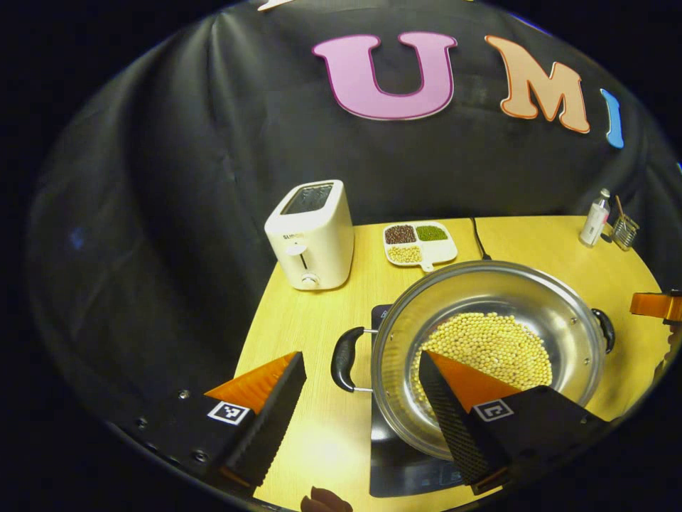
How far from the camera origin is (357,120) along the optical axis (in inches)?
16.44

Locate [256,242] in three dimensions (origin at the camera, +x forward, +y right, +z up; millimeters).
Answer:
(665, -260, 46)

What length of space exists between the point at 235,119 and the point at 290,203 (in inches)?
12.41

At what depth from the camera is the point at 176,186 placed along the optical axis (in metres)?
0.404

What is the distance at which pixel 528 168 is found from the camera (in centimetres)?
40.4

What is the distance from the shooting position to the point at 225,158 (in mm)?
487

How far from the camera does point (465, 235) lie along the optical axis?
1.592 feet

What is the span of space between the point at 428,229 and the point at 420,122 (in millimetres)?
285

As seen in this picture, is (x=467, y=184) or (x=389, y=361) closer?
(x=389, y=361)

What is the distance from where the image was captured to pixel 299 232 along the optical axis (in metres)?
0.331

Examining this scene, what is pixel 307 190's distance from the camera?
1.575ft

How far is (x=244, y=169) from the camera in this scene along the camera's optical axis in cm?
52.0

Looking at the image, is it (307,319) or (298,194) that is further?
(298,194)

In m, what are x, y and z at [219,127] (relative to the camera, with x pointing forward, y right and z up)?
(0.428, -0.317, 0.367)

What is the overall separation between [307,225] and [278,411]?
28.5 centimetres

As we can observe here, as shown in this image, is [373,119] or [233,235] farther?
[233,235]

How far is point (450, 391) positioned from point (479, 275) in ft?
0.639

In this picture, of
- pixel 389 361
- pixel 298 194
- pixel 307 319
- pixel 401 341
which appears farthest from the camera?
pixel 298 194

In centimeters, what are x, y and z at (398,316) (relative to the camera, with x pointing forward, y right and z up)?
(20.9, 5.5, -6.6)

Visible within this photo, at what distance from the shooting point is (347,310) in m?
0.375

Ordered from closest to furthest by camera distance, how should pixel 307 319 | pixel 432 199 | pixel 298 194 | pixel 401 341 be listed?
1. pixel 401 341
2. pixel 307 319
3. pixel 298 194
4. pixel 432 199

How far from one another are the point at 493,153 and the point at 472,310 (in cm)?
44.7

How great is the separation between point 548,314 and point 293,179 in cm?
61.0
